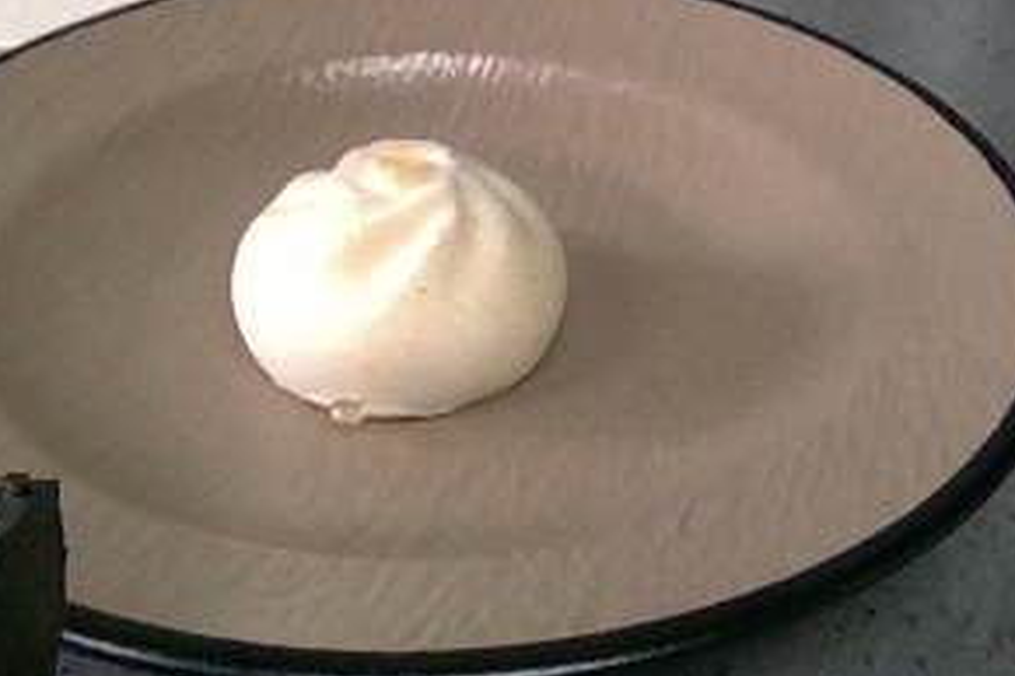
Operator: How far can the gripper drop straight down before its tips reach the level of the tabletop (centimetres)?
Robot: The drop is 10.4 cm.
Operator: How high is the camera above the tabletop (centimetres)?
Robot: The camera is at 17.4 cm.
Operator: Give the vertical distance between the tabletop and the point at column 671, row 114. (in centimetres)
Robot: Its height is 3.5 cm.
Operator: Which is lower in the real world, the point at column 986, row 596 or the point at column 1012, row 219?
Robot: It's the point at column 986, row 596.
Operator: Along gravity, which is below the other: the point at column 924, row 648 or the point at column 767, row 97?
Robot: It's the point at column 924, row 648.
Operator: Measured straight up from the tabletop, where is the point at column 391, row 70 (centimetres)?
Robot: Its height is 3.5 cm.
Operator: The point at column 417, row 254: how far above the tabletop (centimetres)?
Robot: It's 5.3 cm up.
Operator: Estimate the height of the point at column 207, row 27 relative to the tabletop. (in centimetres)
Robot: Its height is 4.7 cm.
